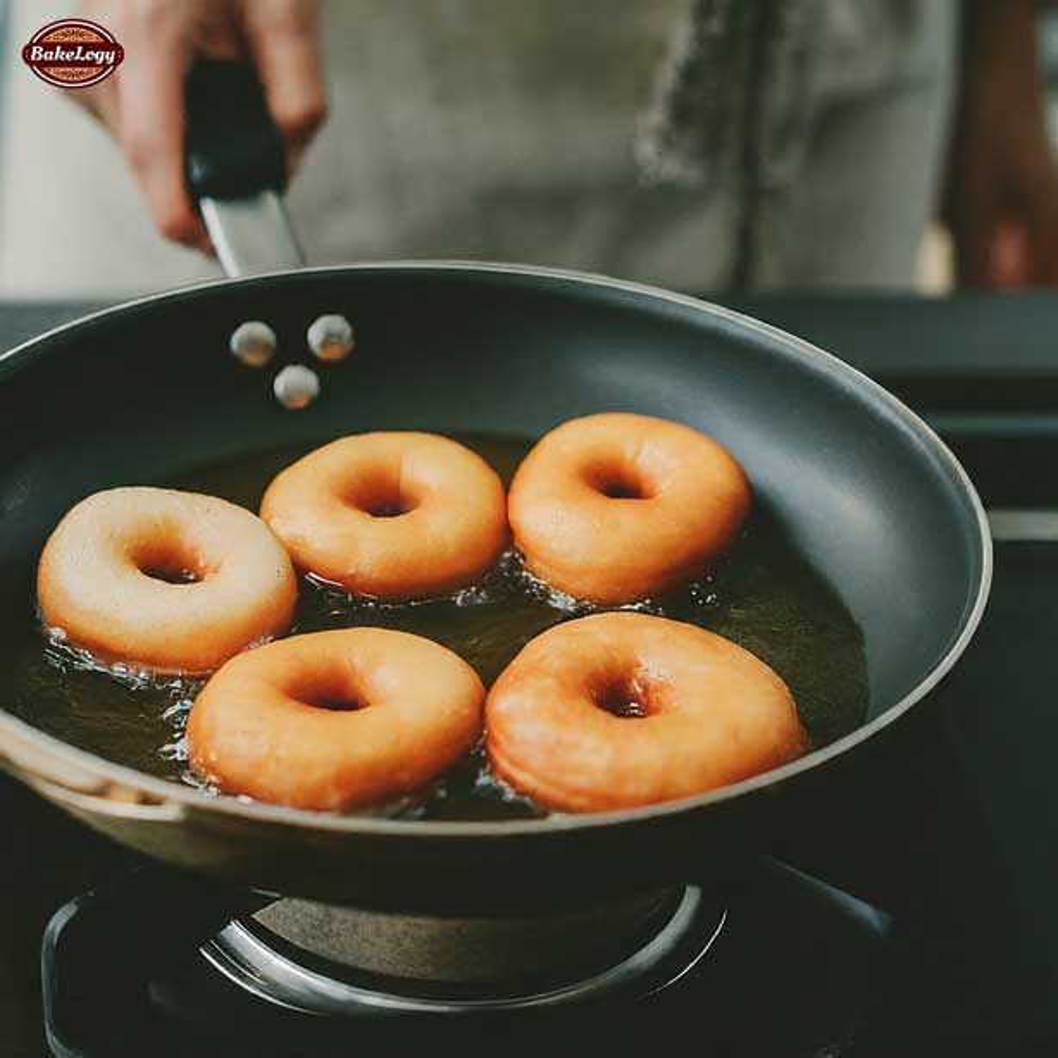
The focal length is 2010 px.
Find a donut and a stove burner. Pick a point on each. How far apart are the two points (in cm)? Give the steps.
Donut: pixel (634, 715), depth: about 61.2 cm
Stove burner: pixel (424, 995), depth: about 55.7 cm
Gap in the image plane: about 9.5 cm
Depth gap = 61.2 - 55.7 = 5.5 cm
Straight-line distance = sqrt(gap in the image plane^2 + depth gap^2) = sqrt(9.5^2 + 5.5^2) = 11.0 cm
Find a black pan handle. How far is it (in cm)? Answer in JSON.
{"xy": [236, 169], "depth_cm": 70.0}
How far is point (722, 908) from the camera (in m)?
0.583
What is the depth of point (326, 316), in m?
0.746
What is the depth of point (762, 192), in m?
0.941
